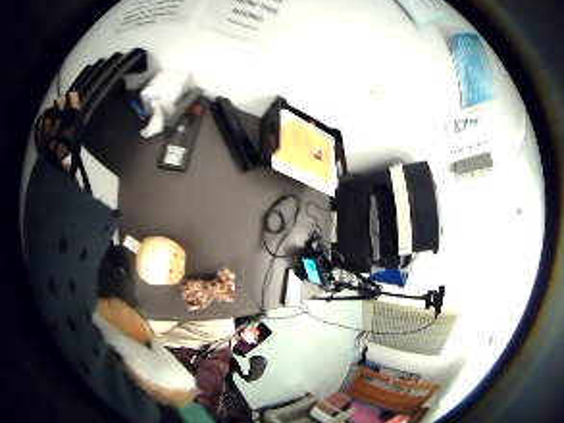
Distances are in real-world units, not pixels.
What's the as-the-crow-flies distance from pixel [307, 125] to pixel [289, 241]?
46.9 cm.
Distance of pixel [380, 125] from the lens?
52.3 cm.
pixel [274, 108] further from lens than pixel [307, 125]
No.
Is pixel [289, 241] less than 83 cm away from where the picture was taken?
Yes.
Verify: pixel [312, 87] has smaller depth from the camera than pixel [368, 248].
Yes.
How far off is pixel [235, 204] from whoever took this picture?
45.5 cm.
